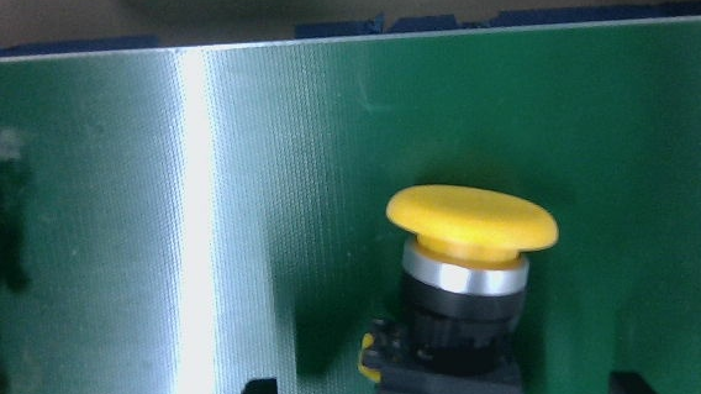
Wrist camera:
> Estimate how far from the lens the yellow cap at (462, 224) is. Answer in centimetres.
Approx. 13.1 cm
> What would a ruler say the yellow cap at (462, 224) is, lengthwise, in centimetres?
Approx. 4.1 cm
